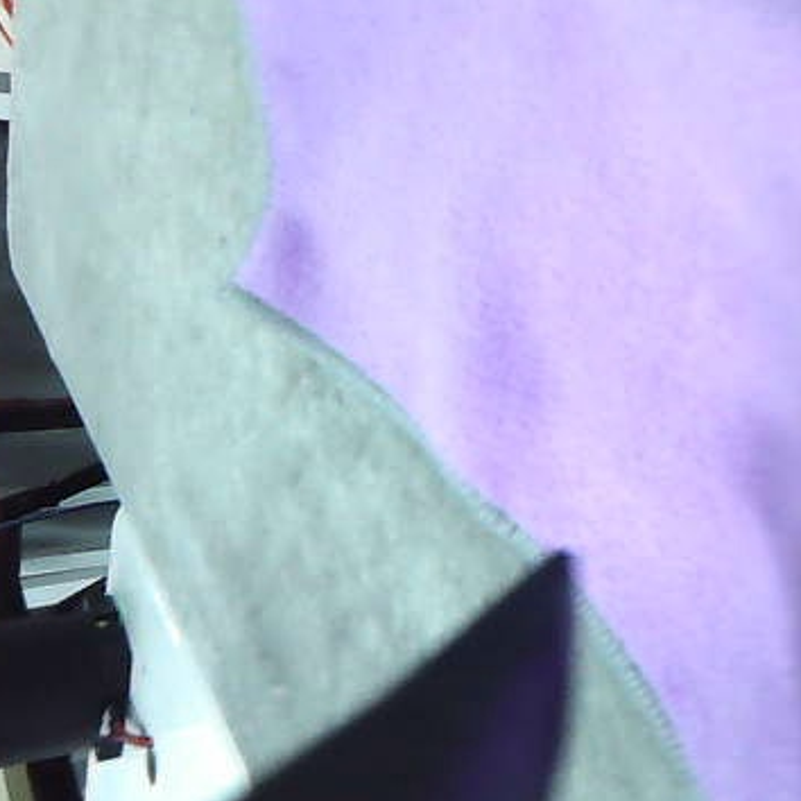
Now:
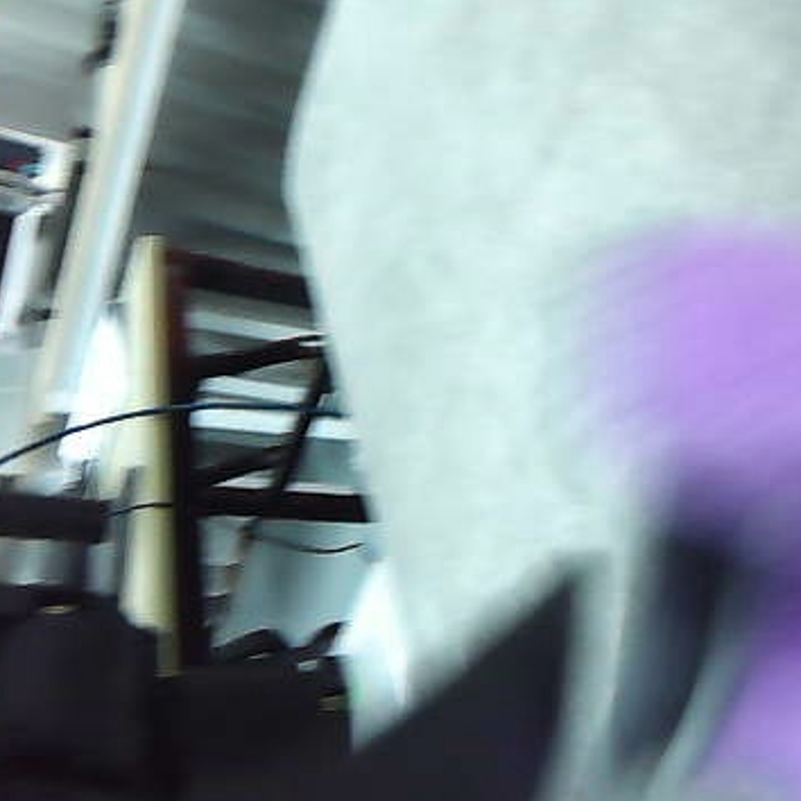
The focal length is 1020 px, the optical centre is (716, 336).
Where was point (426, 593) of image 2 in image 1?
[144, 487]
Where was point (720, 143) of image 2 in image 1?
[217, 37]
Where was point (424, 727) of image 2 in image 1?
on the gripper
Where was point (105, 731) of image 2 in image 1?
out of view
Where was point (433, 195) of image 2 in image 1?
[91, 194]
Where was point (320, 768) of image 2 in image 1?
on the gripper
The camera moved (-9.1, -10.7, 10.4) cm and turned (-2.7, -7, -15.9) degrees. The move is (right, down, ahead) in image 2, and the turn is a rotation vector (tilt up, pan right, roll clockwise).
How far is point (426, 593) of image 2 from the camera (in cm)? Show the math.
Match in image 1: (144, 487)
Lens distortion: small
With the camera's turn undone = (144, 487) rotated by (2.7, 7, 15.9) degrees = (286, 296)
Parallax in y = 296 - 593 = -297 px
Pixels from centre = 296 - 336 = -40 px
Depth = (focal length · move down - pixels from centre · move ahead) / parallax = (1020 · (-10.7) - (-40) · 10.4) / (-297) = (-10914 - (-416)) / (-297) = -10498 / (-297) = 35.3 cm
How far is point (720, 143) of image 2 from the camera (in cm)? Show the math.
Match in image 1: (217, 37)
Lens distortion: small
With the camera's turn undone = (217, 37) rotated by (2.7, 7, 15.9) degrees = (457, -106)
Parallax in x = 457 - 720 = -263 px
Pixels from centre = 457 - 716 = -259 px
Depth = (focal length · move right - pixels from centre · move ahead) / parallax = (1020 · (-9.1) - (-259) · 10.4) / (-263) = (-9282 - (-2693.6)) / (-263) = -6588.4 / (-263) = 25.1 cm
